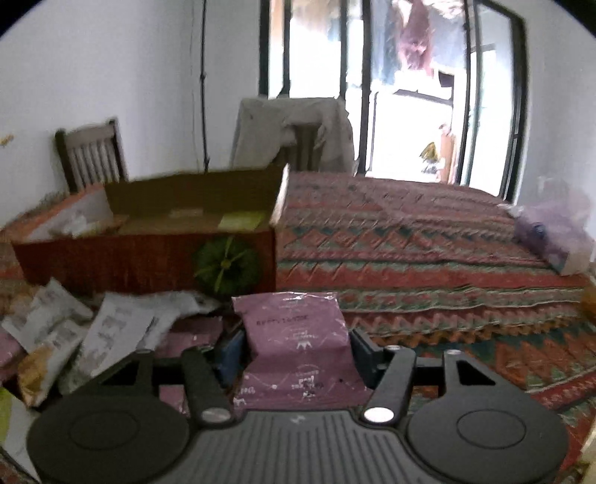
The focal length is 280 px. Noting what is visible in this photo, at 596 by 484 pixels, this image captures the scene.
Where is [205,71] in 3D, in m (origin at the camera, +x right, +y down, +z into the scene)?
(-0.632, -1.326, 1.435)

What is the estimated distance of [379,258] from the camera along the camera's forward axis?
0.986 ft

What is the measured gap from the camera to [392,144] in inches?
124.58

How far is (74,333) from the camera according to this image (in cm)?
14.1

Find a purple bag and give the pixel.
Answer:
(555,231)

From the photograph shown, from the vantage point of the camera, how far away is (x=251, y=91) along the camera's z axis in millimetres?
1608

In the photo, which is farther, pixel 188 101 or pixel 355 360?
pixel 188 101

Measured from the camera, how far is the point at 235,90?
157.3 centimetres

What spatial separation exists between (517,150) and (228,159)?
2.541m

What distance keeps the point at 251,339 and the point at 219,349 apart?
0.083ft

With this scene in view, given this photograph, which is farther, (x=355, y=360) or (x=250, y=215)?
(x=250, y=215)

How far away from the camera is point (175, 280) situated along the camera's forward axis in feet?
0.703

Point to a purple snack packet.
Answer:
[298, 342]

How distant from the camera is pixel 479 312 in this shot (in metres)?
0.217

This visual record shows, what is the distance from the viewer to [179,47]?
1.310 meters

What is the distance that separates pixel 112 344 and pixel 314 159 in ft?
3.693

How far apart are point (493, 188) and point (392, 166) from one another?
1468 millimetres

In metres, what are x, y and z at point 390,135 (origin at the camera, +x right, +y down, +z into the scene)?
(1.164, -1.700, 3.100)

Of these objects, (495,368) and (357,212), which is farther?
(357,212)
